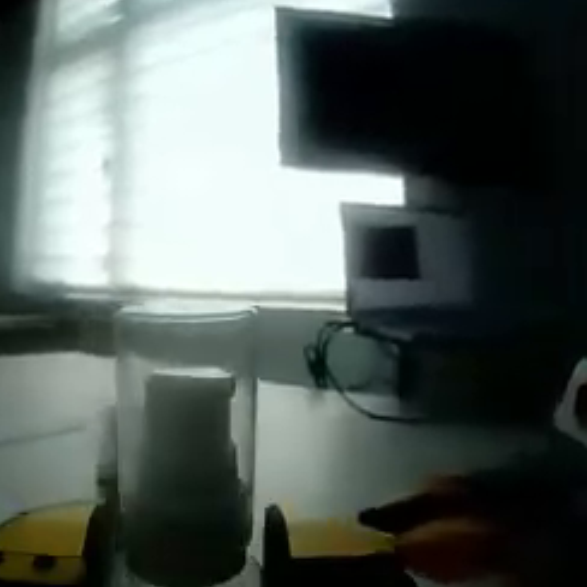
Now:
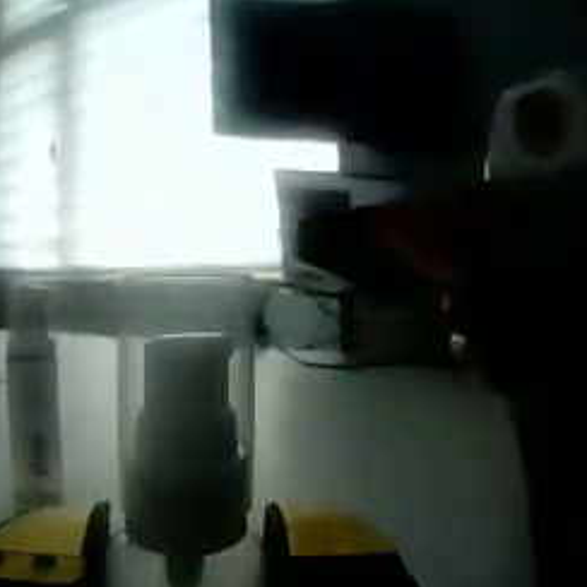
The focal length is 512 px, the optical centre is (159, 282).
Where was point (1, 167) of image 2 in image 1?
[51, 180]
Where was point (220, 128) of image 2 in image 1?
[283, 157]
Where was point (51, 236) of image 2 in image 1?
[103, 253]
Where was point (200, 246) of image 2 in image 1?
[256, 272]
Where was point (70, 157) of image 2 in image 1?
[124, 173]
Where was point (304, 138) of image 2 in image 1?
[369, 170]
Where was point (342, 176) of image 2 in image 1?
[408, 211]
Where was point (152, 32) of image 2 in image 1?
[209, 48]
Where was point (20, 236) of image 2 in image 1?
[70, 251]
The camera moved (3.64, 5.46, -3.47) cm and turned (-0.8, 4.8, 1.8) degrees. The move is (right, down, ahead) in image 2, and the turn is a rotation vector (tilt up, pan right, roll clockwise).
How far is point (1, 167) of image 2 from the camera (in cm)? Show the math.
Same point in image 1: (51, 180)
Lens distortion: too large to triangulate
Depth by eye ≈ 226.6 cm
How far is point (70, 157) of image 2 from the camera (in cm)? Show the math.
Same point in image 1: (124, 173)
Lens distortion: small
Corrected for the turn = (124, 173) rotated by (0.8, -4.8, -1.8) degrees = (77, 166)
Shift in y = 166 - 157 = 9 px, too small to triangulate
Depth by eye ≈ 200.1 cm
